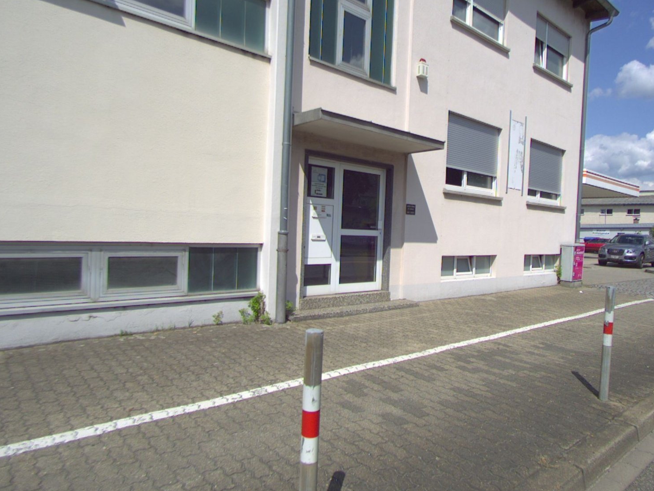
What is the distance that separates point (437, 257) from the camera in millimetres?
8316

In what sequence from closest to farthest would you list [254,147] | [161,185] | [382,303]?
[161,185] → [254,147] → [382,303]

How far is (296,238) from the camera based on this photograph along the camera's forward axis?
6.45m

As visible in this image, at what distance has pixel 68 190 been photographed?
4.68m

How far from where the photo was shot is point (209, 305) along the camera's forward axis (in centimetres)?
563

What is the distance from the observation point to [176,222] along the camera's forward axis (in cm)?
536

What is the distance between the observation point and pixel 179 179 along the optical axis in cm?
537

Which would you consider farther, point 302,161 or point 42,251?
point 302,161

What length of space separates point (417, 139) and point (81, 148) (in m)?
4.45

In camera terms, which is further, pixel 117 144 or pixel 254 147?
pixel 254 147

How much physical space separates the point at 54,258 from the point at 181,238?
128 cm

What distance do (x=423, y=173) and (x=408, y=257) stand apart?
1511mm

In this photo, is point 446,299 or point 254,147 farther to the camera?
point 446,299

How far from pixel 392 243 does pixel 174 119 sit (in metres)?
4.02

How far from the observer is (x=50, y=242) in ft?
16.0

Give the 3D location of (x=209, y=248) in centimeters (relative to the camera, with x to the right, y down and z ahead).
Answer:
(-147, 4, 566)

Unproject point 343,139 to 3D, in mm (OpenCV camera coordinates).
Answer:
(262, -1591, 6845)

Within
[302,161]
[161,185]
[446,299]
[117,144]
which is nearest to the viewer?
[117,144]

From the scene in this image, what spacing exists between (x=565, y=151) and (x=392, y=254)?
7.02 meters

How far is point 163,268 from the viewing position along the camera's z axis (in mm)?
5492

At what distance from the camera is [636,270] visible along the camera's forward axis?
60.9ft

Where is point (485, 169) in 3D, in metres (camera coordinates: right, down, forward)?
(3.44, -1.58, 9.29)

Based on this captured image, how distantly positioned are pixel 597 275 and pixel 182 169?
1570 centimetres
